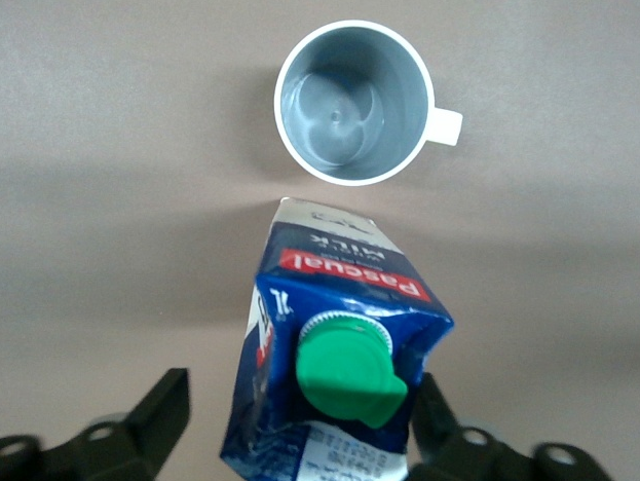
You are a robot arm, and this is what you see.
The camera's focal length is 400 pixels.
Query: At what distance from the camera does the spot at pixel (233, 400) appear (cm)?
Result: Its depth is about 15.3 centimeters.
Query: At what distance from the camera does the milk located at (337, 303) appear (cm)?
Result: Its depth is about 12.3 centimeters.
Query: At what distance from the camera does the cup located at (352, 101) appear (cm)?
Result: Its depth is about 29.1 centimeters.
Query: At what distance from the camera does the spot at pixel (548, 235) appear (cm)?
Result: Its depth is about 33.1 centimeters.
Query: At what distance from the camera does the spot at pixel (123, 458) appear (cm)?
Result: Its depth is about 9.2 centimeters.
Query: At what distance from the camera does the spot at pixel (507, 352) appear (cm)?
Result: Its depth is about 35.5 centimeters.
